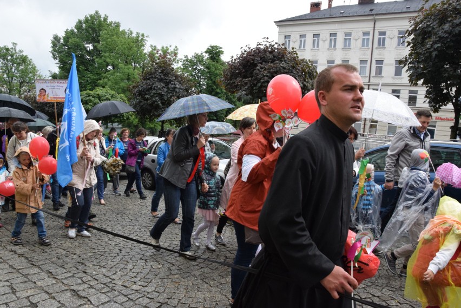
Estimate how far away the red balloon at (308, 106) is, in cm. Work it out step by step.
Edges: (310, 91), (310, 123)
Actual span ~ 32.2 cm
Span in the image = 123 - 91 = 32 px
Focal length ~ 330 px
Distance = focal length * actual span / span in the image = 330 * 32.2 / 32 = 332.1 cm
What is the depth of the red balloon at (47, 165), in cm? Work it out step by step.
Edges: (47, 156), (47, 175)
Actual span ~ 28.9 cm
Span in the image = 175 - 156 = 19 px
Distance = focal length * actual span / span in the image = 330 * 28.9 / 19 = 501.9 cm
